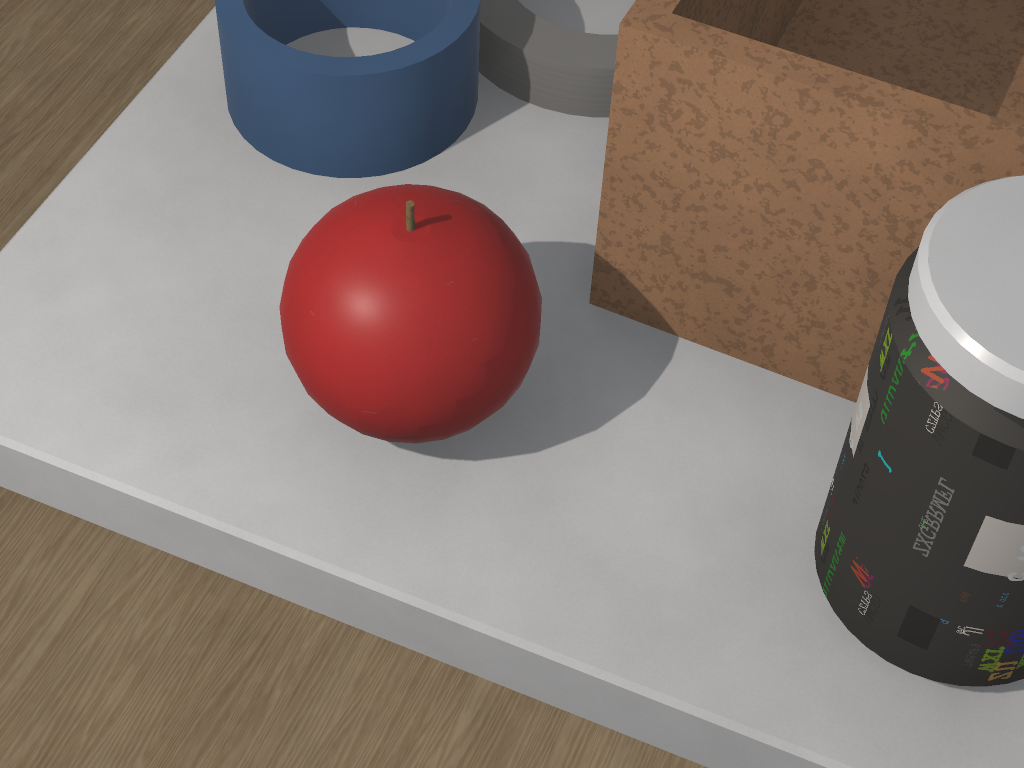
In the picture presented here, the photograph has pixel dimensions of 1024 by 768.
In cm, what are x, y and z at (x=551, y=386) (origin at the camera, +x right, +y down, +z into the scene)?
(1.3, 0.1, 55.4)

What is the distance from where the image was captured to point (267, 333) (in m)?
0.56

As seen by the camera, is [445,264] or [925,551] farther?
[445,264]

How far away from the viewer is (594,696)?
496mm

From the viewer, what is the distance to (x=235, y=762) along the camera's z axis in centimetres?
142.2

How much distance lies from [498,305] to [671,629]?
0.11 metres

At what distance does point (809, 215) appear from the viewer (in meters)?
0.51

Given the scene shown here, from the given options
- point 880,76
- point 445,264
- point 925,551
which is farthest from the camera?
point 880,76

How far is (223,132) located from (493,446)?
17.6 centimetres

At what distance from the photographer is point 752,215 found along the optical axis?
0.52m

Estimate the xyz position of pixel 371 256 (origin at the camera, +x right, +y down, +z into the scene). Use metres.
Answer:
(-0.041, -0.037, 0.488)

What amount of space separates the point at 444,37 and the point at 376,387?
159 millimetres

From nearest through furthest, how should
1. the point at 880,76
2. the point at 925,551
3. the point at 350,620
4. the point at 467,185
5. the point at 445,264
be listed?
1. the point at 925,551
2. the point at 445,264
3. the point at 350,620
4. the point at 467,185
5. the point at 880,76

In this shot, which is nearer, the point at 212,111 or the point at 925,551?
the point at 925,551

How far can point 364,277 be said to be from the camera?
48.6 cm

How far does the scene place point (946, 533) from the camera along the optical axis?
0.43m

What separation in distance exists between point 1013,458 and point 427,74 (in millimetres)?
269

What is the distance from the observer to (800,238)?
1.683ft

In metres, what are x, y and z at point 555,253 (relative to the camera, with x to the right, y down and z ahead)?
(0.015, -0.046, 0.592)

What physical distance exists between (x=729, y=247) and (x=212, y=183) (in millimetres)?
195

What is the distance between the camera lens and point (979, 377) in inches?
15.61

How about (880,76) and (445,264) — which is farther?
(880,76)

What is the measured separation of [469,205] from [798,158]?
99mm
